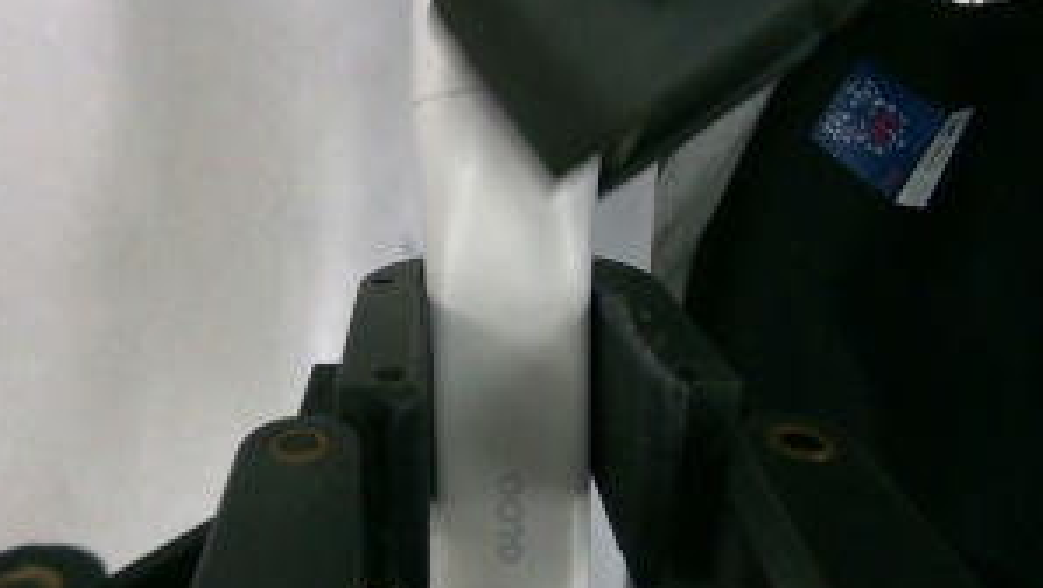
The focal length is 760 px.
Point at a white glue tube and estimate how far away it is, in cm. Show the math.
Pixel: (505, 211)
Edges: (431, 312), (585, 307)
Apparent size = √((585 - 431)² + (312 - 307)²) = 154 px
Real size ≈ 1.6 cm
Distance from the camera = focal length · real size / apparent size = 760 · 1.6 / 154 = 7.9 cm
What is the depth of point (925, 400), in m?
0.27
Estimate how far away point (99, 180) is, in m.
0.15
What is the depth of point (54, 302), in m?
0.15
